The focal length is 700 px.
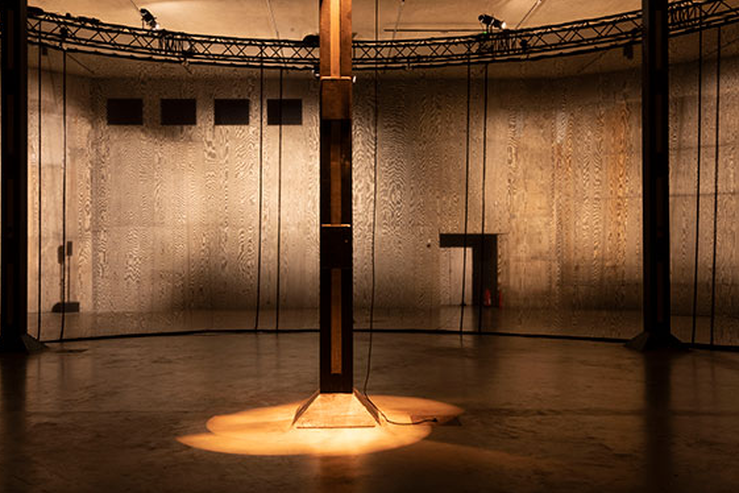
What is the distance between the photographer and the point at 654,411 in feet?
20.1

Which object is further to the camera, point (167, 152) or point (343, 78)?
point (167, 152)

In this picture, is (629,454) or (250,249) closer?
(629,454)

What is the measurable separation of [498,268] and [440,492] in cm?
1265

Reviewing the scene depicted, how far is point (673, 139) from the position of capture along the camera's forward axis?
15043 millimetres

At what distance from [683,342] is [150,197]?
11084mm

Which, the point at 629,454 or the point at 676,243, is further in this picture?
the point at 676,243

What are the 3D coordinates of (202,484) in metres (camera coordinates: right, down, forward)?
(-0.99, 1.40, 4.08)

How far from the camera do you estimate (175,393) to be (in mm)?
6761

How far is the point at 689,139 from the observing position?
14.8m

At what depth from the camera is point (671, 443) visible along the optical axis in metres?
5.09

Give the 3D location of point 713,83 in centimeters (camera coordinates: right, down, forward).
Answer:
(701, -332, 1463)

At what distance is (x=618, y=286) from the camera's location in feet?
51.5

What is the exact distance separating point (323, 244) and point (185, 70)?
1137cm

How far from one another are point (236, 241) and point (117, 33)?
5327 mm

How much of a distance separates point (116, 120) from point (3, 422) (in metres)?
11.3

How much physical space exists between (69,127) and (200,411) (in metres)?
11.5

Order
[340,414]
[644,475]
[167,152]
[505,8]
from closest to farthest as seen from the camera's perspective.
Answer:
[644,475] → [340,414] → [505,8] → [167,152]

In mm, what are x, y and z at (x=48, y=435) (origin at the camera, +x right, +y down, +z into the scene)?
(-2413, 1420, 5142)

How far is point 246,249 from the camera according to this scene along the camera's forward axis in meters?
15.8

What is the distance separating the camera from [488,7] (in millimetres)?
12656

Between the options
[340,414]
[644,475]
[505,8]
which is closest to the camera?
[644,475]

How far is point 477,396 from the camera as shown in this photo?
676 cm
